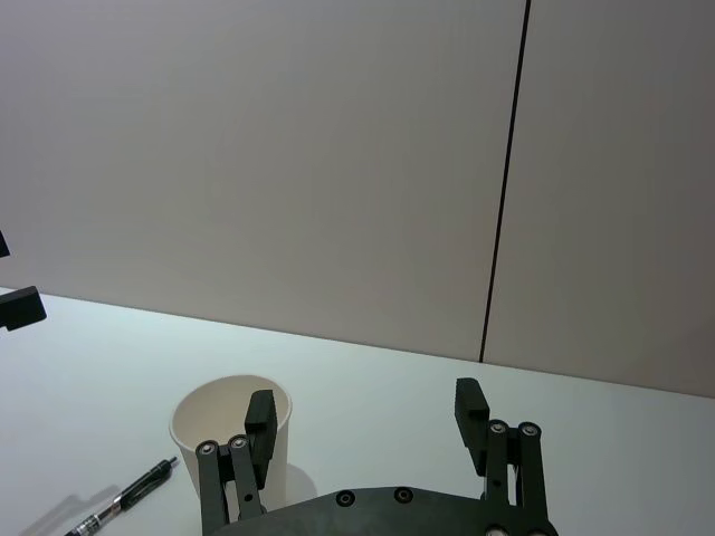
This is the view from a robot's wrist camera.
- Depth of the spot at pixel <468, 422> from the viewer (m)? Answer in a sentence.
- From the lens, the spot at pixel <468, 422> is about 0.150 metres away.
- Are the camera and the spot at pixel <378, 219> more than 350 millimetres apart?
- yes
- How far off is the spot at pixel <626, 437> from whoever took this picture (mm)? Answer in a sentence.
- Relative to the camera, the spot at pixel <626, 437> sits at a depth of 455 millimetres.
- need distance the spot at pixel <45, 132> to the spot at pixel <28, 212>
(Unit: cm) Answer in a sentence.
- The actual distance between the spot at pixel <45, 132> and the spot at pixel <28, 212> is close to 15.0 centimetres.
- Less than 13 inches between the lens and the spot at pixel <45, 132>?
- no
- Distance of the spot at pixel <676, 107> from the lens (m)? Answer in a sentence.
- From the lens, the spot at pixel <676, 107> is about 0.398 metres away.
